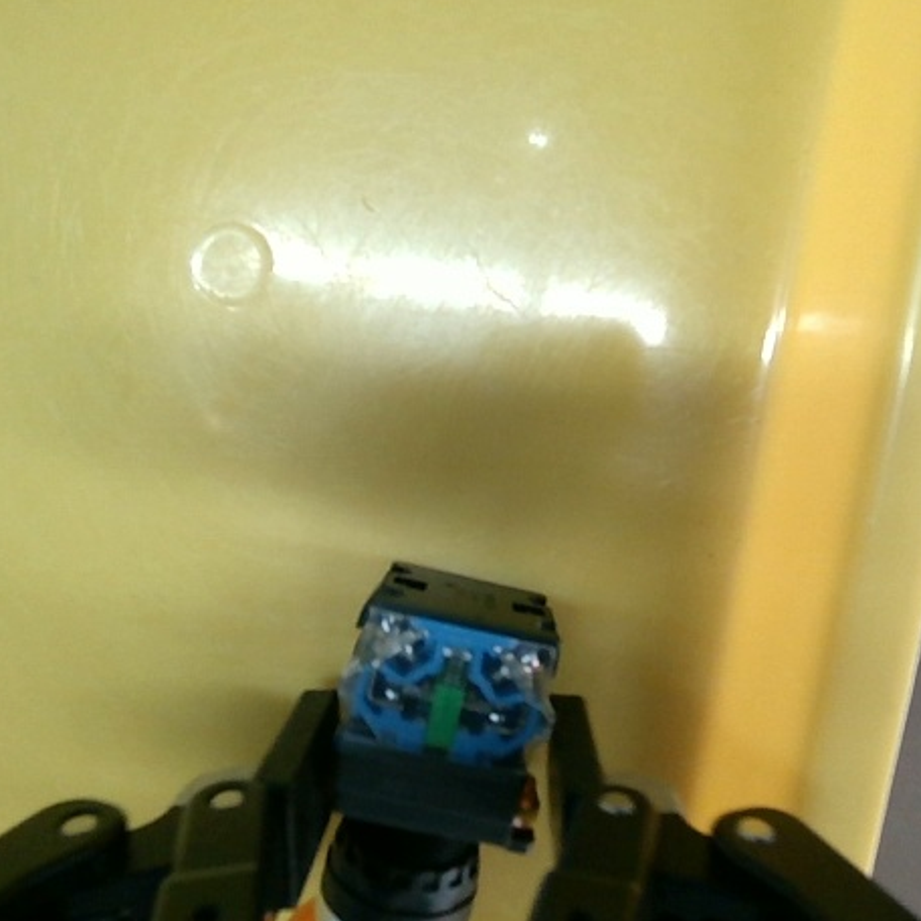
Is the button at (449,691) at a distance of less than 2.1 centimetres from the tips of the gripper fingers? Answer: No.
